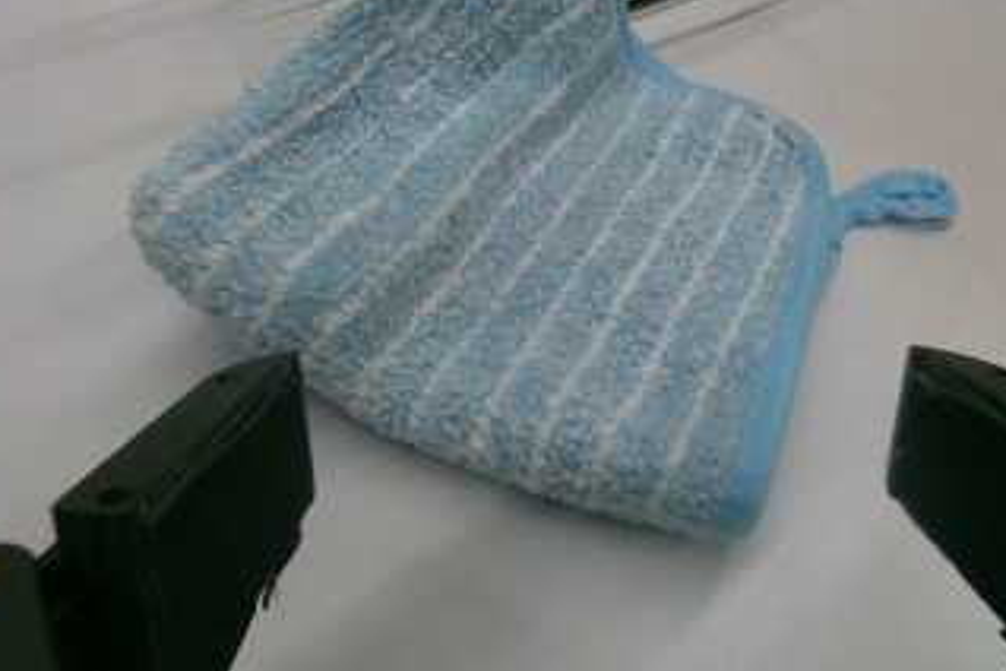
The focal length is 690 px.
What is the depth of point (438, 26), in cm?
17.6
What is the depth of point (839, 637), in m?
0.141
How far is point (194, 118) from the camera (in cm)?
22.3
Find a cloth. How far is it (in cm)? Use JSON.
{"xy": [523, 261], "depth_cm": 17.2}
